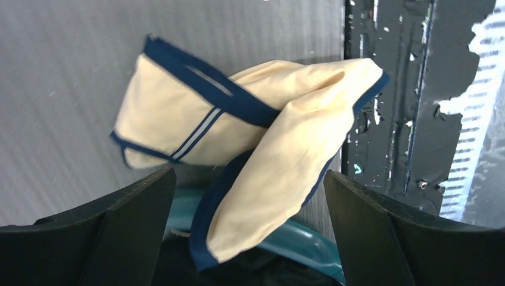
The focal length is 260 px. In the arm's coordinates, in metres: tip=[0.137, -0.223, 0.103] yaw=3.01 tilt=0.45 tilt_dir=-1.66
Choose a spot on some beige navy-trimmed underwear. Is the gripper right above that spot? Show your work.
Beige navy-trimmed underwear: pixel (179, 119)
Where the gripper would land: (249, 152)
Offset right in the image ≈ -0.055 m
Offset up in the image ≈ 0.013 m
Image right, in the arm's axes = (cos(yaw), sin(yaw)) = (cos(3.01), sin(3.01)) = (-0.991, 0.131)
Image up, in the arm's axes = (-sin(yaw), cos(yaw)) = (-0.131, -0.991)
Move = offset right × image right + offset up × image up = -0.055 × (-0.991, 0.131) + 0.013 × (-0.131, -0.991) = (0.053, -0.020) m
New position = tip + move = (0.137, -0.223) + (0.053, -0.020) = (0.190, -0.243) m
Length of the move = √(0.053² + (-0.020)²) = 0.057 m
Lined up (within 0.02 m)? 0.057 ≥ 0.02, so no
